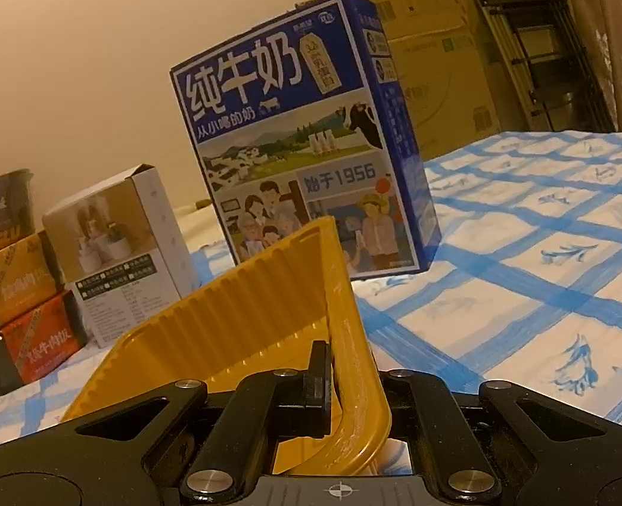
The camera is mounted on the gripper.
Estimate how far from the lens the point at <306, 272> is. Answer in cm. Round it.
32 cm
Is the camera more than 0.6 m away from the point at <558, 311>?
No
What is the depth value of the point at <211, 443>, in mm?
68 mm
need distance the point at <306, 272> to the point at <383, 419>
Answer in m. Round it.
0.23 m
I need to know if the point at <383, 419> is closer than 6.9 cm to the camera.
No
